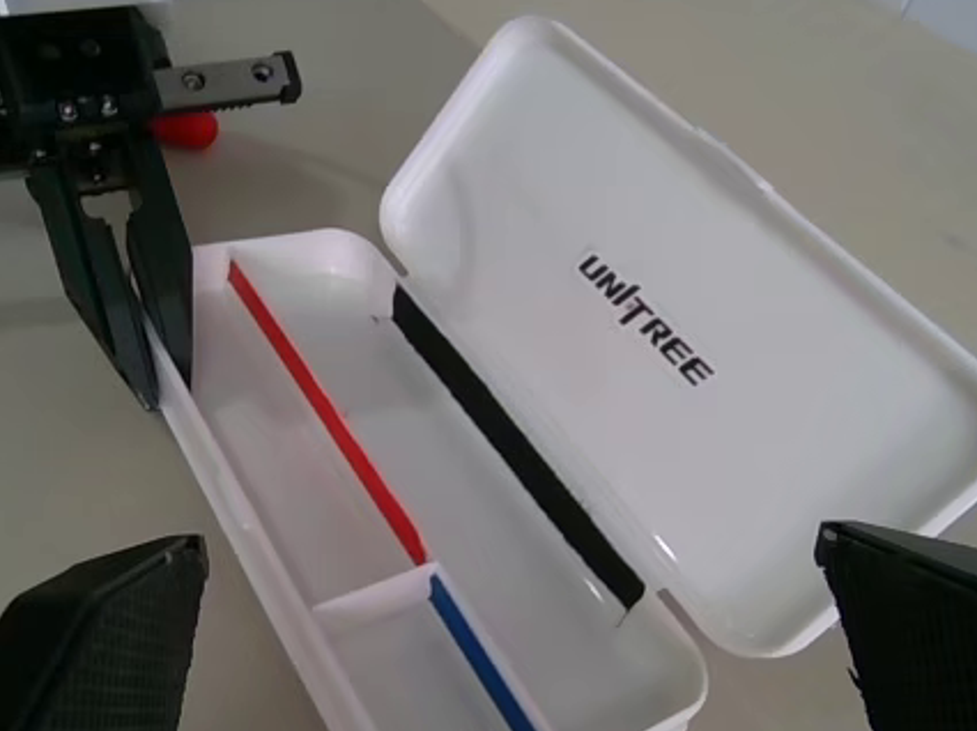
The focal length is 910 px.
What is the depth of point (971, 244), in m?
0.447
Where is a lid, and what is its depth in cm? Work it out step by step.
Pixel: (727, 389)
Opposite edges: (561, 475), (789, 209)
Size in the image = √((789 − 561)² + (475 − 209)²) = 350 px
Actual size ≈ 9.4 cm
Distance from the camera = focal length × actual size ÷ size in the image = 910 × 9.4 ÷ 350 = 24.4 cm
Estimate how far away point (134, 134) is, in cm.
25.3
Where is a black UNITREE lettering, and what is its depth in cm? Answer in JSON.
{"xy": [635, 313], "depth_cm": 25.9}
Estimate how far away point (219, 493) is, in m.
0.233
